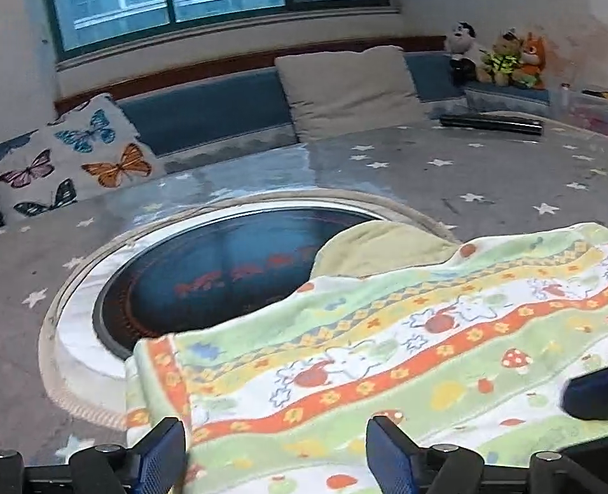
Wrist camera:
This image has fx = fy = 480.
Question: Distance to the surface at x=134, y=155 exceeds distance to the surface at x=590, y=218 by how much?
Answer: Roughly 127.7 cm.

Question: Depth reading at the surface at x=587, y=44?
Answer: Its depth is about 157.8 cm.

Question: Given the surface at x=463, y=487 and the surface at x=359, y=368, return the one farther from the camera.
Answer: The more distant is the surface at x=359, y=368.

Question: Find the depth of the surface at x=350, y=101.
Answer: I'd say 191.9 cm.

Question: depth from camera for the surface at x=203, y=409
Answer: Around 18.6 cm.

